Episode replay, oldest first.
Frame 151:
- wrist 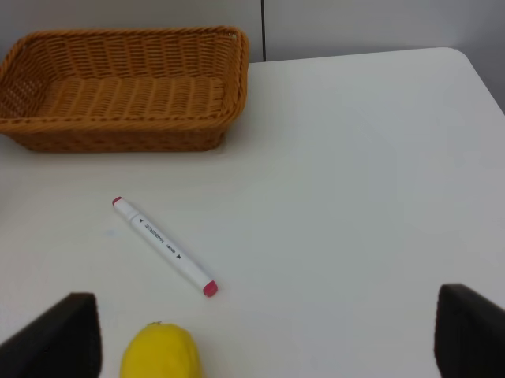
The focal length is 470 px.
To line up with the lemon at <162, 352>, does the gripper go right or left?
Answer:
Left.
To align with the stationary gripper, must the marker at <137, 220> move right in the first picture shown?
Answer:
Yep.
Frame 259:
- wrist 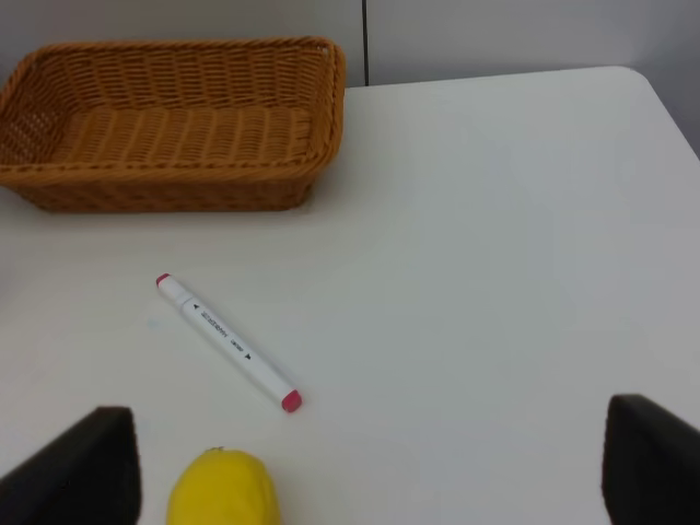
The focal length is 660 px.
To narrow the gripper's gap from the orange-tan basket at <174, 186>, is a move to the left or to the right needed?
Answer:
Left.
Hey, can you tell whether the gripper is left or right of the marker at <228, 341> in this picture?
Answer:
Right.
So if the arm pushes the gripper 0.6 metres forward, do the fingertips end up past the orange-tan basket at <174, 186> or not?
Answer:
Yep.
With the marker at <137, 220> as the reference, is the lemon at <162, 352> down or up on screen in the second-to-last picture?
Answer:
Down.
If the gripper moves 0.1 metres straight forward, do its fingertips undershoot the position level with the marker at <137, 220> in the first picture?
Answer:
Yep.
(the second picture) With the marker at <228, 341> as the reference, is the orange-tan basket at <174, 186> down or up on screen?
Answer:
Up.
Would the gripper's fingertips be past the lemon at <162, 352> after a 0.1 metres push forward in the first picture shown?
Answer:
Nope.
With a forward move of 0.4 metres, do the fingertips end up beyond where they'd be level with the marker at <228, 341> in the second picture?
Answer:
Yep.
